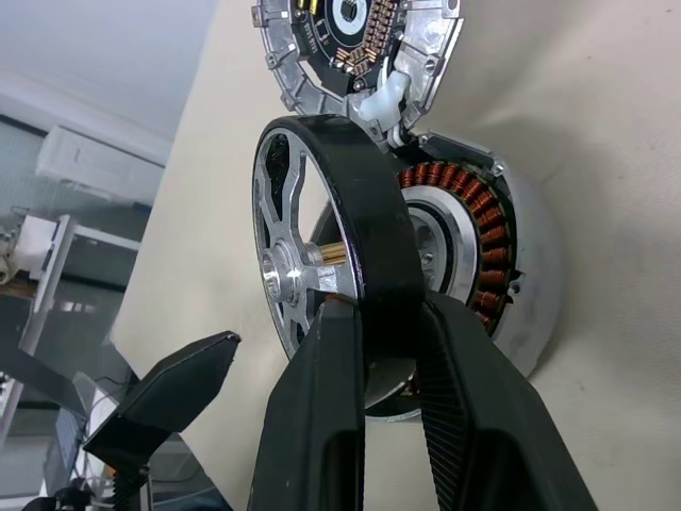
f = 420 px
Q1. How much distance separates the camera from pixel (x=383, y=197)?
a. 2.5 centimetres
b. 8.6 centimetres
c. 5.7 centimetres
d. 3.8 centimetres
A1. b.

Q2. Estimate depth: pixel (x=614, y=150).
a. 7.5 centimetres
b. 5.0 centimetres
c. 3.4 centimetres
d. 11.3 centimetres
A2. d.

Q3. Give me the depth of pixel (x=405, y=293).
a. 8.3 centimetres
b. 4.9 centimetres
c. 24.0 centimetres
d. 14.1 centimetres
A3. a.

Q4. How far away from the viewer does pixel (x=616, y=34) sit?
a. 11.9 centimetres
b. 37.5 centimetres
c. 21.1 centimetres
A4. a.

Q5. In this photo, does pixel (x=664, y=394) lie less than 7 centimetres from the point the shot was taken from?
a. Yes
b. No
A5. b.

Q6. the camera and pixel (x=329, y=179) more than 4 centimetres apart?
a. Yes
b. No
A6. a.

